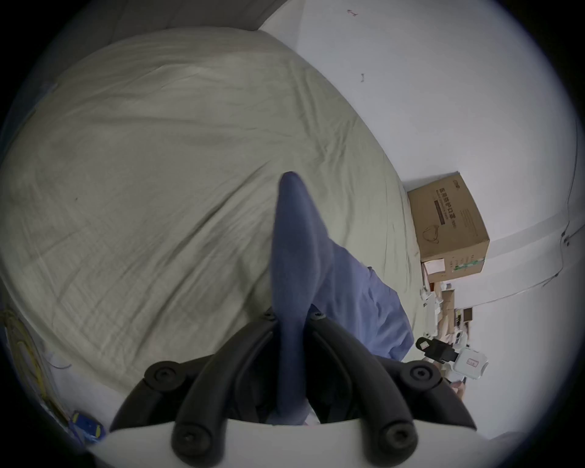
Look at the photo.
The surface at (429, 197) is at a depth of 100 cm.
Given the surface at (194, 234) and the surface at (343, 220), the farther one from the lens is the surface at (343, 220).
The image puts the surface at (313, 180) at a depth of 27 cm.
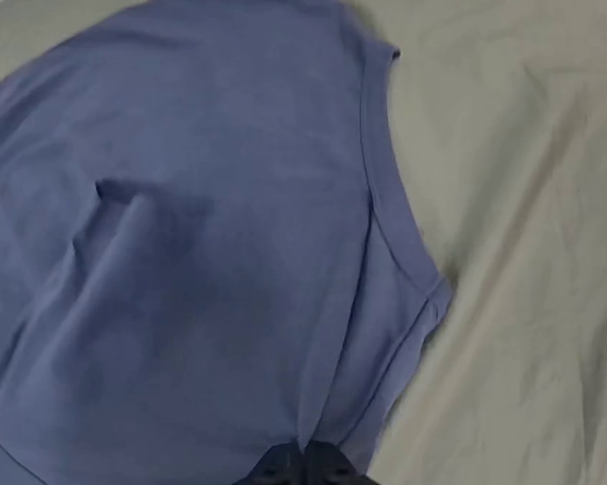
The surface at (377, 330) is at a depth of 17 cm.
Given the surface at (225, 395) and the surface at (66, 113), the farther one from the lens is the surface at (66, 113).
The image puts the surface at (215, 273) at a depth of 21 cm.
